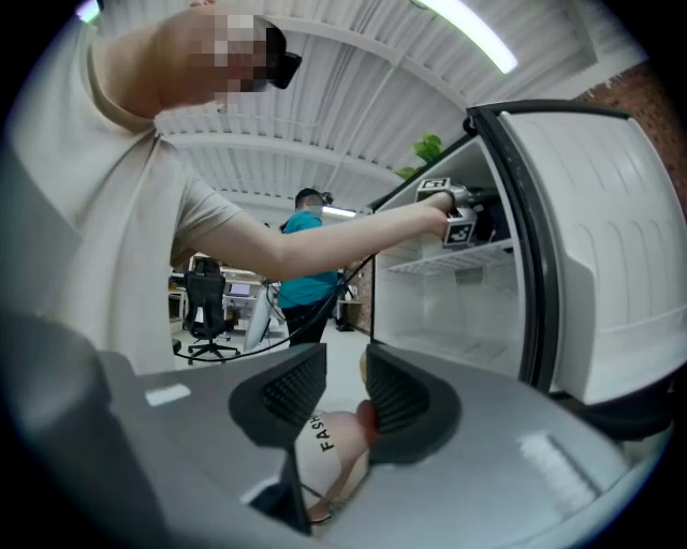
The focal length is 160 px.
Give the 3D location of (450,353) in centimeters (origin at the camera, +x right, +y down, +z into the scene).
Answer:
(23.2, 18.8, 29.1)

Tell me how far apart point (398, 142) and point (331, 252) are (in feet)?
8.097

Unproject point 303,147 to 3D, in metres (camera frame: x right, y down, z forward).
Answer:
(-0.586, -1.726, 1.969)

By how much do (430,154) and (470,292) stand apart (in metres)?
0.441

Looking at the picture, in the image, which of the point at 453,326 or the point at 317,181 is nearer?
the point at 453,326

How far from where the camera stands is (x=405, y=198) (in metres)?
0.429

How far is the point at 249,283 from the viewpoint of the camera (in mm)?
2694

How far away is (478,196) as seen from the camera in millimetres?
247

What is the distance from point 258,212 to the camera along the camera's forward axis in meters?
3.453

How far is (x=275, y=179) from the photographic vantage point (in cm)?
272.5

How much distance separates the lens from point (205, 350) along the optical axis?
4.757ft

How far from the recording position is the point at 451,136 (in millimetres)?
1556

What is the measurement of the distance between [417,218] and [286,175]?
10.148 feet

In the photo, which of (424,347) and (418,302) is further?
(418,302)

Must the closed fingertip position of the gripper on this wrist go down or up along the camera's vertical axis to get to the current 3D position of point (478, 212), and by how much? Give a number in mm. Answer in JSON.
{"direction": "up", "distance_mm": 165}

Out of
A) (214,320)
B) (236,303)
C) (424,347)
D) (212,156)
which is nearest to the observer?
(424,347)

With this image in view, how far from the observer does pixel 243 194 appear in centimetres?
307.9

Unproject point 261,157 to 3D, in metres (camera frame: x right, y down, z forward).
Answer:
(-1.328, -1.776, 2.128)

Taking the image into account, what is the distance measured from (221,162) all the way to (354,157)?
2.274 metres

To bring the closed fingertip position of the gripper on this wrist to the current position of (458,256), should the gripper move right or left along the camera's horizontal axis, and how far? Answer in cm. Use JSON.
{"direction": "right", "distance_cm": 25.8}

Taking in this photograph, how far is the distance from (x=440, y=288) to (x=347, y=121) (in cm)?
221.9

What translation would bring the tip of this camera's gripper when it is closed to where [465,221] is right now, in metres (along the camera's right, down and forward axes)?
(0.219, -0.134, 0.132)

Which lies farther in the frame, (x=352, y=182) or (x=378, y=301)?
(x=352, y=182)

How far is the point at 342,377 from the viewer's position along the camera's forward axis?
60.36 inches

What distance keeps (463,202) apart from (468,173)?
11.4 centimetres

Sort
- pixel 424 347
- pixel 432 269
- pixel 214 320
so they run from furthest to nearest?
pixel 214 320 > pixel 432 269 > pixel 424 347

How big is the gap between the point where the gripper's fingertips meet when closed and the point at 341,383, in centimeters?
173.2
